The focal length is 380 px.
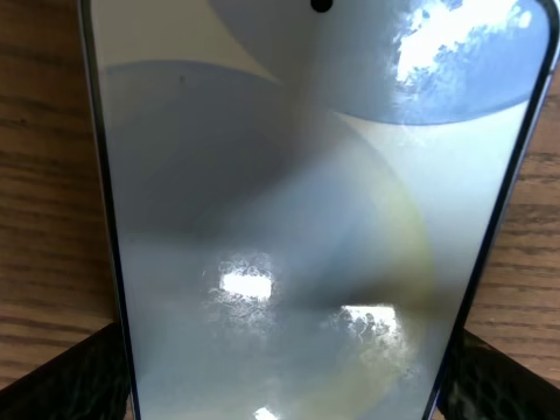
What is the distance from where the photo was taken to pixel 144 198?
74mm

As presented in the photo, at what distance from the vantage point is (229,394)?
9.5 centimetres

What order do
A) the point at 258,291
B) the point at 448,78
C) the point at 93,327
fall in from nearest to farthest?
the point at 448,78, the point at 258,291, the point at 93,327

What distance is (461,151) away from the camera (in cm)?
6.6

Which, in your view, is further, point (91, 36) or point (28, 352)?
point (28, 352)

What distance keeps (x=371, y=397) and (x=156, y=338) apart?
5.4 cm

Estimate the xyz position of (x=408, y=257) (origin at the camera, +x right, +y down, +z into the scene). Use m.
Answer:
(0.026, 0.009, 0.075)

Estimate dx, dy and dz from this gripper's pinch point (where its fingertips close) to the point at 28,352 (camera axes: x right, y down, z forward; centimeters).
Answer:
(-7.2, 0.6, 1.1)

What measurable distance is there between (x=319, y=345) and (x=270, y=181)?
40 mm

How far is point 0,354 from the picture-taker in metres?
0.11

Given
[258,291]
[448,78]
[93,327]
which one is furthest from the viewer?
[93,327]

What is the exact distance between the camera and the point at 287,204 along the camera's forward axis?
0.237ft

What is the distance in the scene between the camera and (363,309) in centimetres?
8.0

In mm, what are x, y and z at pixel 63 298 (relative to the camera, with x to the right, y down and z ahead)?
(-55, 22, 97)

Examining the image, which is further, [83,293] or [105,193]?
[83,293]

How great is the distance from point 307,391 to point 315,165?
5.8cm

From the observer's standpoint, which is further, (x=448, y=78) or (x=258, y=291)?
(x=258, y=291)

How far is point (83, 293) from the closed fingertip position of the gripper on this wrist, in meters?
0.05

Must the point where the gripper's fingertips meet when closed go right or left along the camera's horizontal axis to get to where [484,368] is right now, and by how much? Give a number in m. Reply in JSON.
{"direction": "right", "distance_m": 0.040}

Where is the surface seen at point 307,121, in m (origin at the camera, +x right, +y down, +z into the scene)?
(0.005, -0.015, 0.065)

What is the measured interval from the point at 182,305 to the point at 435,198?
0.06 meters

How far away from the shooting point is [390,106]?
6.2 centimetres

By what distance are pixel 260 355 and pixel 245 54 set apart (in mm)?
65

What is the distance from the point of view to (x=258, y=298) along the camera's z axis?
8.1 cm

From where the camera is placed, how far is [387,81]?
0.06 meters
